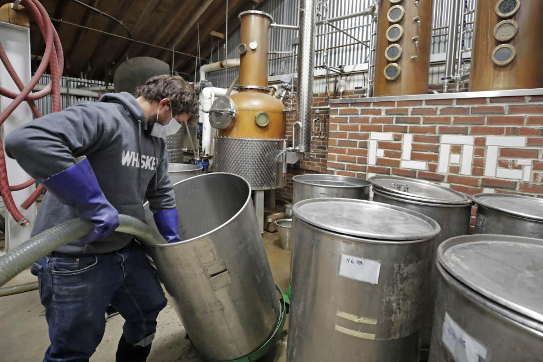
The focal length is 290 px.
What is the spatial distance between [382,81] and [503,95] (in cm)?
86

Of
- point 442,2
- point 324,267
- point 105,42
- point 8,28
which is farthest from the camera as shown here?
point 105,42

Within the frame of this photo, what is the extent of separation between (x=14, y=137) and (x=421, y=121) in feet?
7.39

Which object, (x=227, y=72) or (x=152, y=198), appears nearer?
(x=152, y=198)

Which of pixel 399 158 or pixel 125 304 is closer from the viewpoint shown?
pixel 125 304

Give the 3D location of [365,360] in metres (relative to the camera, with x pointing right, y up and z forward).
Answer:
(0.32, -0.61, 1.01)

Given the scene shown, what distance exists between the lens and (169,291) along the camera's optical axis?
4.38 feet

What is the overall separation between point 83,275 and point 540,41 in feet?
9.09

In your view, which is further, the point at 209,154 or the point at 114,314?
the point at 209,154

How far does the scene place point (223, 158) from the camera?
3.68 m

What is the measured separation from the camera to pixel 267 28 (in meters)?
3.69

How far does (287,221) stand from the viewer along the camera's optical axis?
3.63 m

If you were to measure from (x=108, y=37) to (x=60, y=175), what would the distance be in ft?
22.6

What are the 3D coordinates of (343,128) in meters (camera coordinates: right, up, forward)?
(0.63, 0.46, 2.56)

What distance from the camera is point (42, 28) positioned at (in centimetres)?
214

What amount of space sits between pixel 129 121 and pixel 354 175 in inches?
73.3

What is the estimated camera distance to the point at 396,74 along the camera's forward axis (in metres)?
2.33

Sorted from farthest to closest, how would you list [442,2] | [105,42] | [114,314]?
[105,42] → [442,2] → [114,314]

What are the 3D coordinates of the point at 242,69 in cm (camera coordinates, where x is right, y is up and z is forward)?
(-37, 142, 377)

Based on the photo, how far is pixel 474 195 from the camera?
5.10ft

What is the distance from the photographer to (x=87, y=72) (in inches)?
283

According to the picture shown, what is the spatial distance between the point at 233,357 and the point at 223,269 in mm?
525

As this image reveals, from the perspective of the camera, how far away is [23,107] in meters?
2.62
